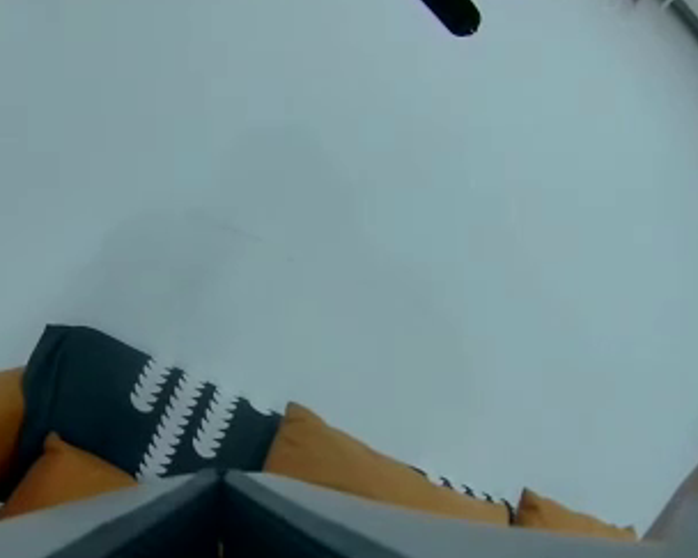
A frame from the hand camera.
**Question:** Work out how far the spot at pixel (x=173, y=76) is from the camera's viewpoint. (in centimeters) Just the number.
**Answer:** 59.2

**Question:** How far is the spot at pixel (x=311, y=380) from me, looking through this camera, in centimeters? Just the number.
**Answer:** 63.7

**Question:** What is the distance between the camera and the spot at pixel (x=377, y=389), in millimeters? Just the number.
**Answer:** 672

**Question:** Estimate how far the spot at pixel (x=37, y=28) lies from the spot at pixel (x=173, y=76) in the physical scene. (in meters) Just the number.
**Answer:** 0.393

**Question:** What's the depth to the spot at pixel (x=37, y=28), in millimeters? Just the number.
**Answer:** 488

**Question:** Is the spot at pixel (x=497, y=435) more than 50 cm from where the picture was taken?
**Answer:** Yes

